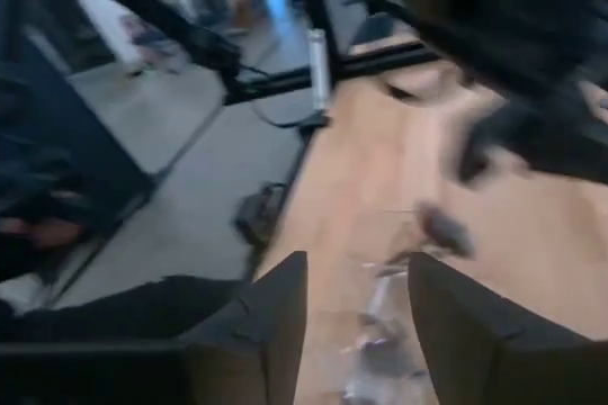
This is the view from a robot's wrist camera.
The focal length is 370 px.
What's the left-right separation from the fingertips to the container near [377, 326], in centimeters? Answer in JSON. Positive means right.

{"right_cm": 3.4}

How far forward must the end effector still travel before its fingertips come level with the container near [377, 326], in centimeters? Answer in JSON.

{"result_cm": 16.8}

